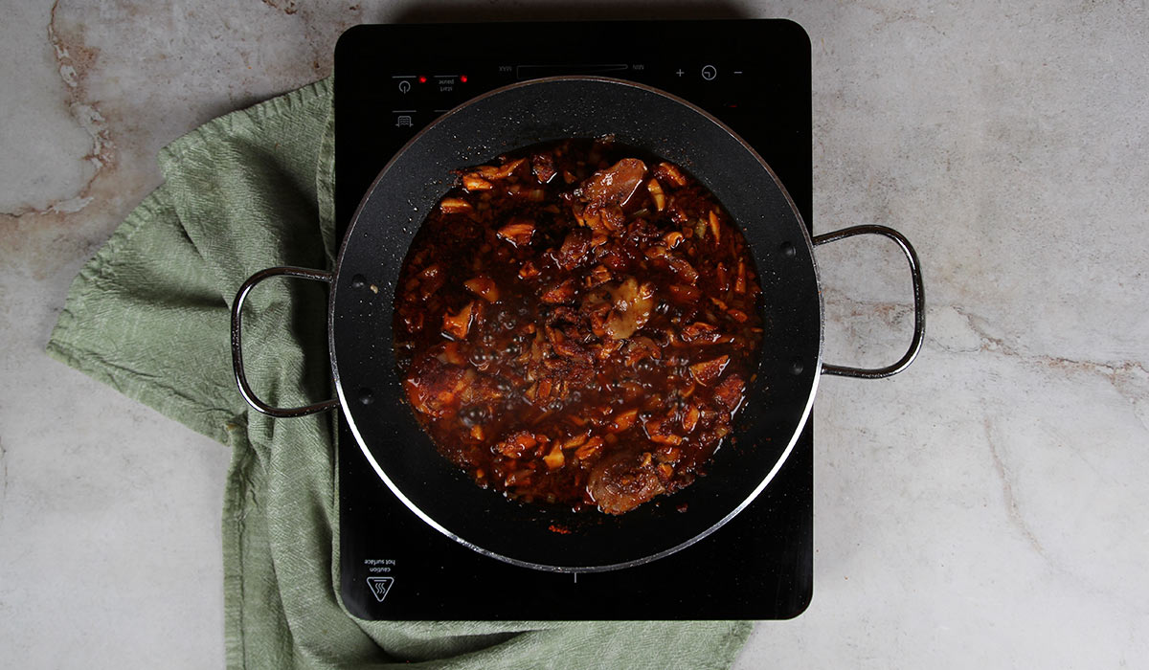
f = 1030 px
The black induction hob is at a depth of 61 cm.
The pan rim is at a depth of 59 cm.
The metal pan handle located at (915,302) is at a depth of 58 cm.
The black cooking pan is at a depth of 60 cm.
